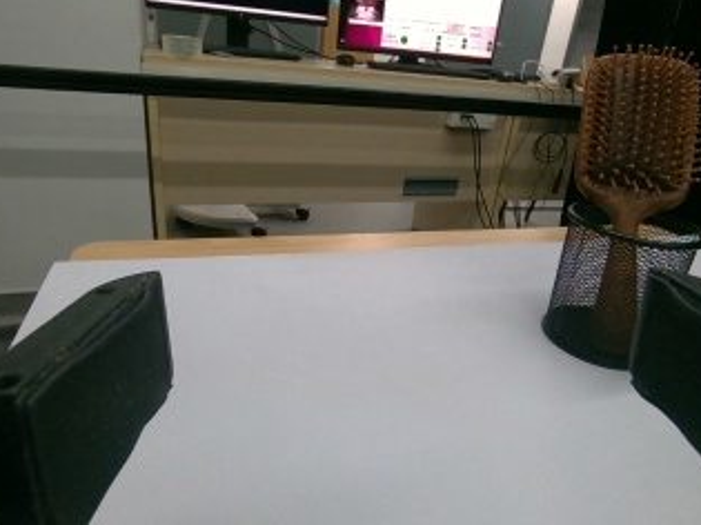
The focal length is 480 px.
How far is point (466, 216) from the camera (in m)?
1.877
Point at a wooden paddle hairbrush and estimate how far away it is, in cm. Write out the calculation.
Position in the image: (639, 156)
Edge pixels: (617, 352), (651, 46)
Size in the image = √((651 - 617)² + (352 - 46)²) = 308 px
Real size ≈ 23.5 cm
Distance from the camera = focal length × real size / size in the image = 480 × 23.5 / 308 = 36.6 cm
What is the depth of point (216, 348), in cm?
31.9
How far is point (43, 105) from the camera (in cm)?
119.5
